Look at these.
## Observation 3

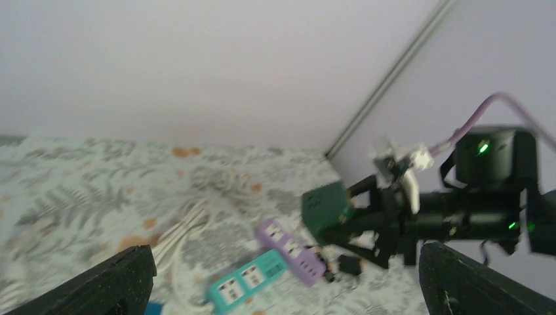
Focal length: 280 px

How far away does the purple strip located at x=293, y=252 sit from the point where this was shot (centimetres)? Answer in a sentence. The camera is separated from the purple strip located at x=293, y=252 by 58.0 cm.
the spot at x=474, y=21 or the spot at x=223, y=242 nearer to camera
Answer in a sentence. Of the spot at x=474, y=21 and the spot at x=223, y=242, the camera is closer to the spot at x=223, y=242.
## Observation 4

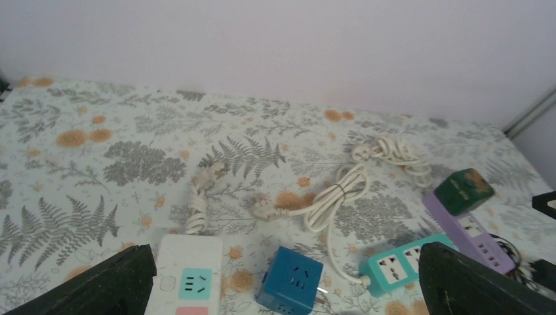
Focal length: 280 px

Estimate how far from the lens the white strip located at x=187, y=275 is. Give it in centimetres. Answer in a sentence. From the lens, the white strip located at x=187, y=275 is about 33.1 cm away.
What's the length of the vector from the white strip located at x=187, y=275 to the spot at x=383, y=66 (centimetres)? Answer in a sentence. The distance separating the white strip located at x=187, y=275 and the spot at x=383, y=66 is roughly 52.9 cm.
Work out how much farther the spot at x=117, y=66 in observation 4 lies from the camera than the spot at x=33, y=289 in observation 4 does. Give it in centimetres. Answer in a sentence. Measured from the camera, the spot at x=117, y=66 in observation 4 sits behind the spot at x=33, y=289 in observation 4 by 21.4 cm.
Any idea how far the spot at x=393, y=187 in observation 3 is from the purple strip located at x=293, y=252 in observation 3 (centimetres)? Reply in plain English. Straight-line distance, the spot at x=393, y=187 in observation 3 to the purple strip located at x=293, y=252 in observation 3: 32.1 cm.
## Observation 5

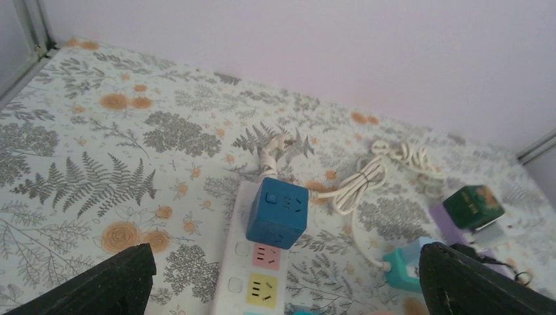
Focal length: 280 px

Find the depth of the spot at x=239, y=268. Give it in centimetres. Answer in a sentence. The spot at x=239, y=268 appears at a camera distance of 32.8 cm.
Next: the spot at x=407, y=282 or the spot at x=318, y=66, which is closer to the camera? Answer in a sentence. Of the spot at x=318, y=66 and the spot at x=407, y=282, the one nearer the lens is the spot at x=407, y=282.
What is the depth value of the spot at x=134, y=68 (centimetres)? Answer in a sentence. Measured from the camera, the spot at x=134, y=68 is 52.9 cm away.
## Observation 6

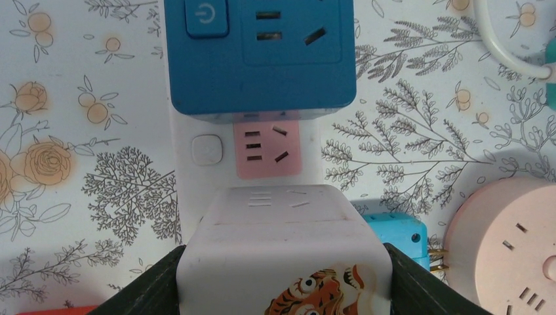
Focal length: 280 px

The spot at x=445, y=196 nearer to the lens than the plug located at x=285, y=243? no
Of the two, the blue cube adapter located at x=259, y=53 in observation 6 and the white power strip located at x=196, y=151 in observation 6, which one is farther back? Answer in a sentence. As for the blue cube adapter located at x=259, y=53 in observation 6 and the white power strip located at x=196, y=151 in observation 6, the farther away is the white power strip.
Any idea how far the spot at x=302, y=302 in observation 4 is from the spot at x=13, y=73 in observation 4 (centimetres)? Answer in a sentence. The distance separating the spot at x=302, y=302 in observation 4 and the spot at x=13, y=73 in observation 4 is roughly 63.4 cm.
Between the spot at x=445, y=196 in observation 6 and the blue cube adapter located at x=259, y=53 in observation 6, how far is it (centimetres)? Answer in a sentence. The real-world distance between the blue cube adapter located at x=259, y=53 in observation 6 and the spot at x=445, y=196 in observation 6 is approximately 16.6 cm.
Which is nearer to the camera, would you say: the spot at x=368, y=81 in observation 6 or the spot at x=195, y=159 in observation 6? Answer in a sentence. The nearer to the camera, of the spot at x=368, y=81 in observation 6 and the spot at x=195, y=159 in observation 6, is the spot at x=195, y=159 in observation 6.
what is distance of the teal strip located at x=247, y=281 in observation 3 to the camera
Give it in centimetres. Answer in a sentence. Looking through the camera, the teal strip located at x=247, y=281 in observation 3 is about 48.8 cm away.
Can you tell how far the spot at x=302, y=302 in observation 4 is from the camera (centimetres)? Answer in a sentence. The distance between the camera and the spot at x=302, y=302 in observation 4 comes out to 31.3 cm.
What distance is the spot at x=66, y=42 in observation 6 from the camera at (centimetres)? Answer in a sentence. The spot at x=66, y=42 in observation 6 is at a depth of 16.7 cm.
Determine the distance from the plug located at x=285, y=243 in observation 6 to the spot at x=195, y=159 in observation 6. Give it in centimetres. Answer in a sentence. The plug located at x=285, y=243 in observation 6 and the spot at x=195, y=159 in observation 6 are 8.9 cm apart.
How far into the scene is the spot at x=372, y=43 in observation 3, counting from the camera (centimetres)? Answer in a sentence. The spot at x=372, y=43 in observation 3 is at a depth of 73.0 cm.
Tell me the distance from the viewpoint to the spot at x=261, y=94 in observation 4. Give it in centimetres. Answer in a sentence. The camera sees the spot at x=261, y=94 in observation 4 at a depth of 61.5 cm.
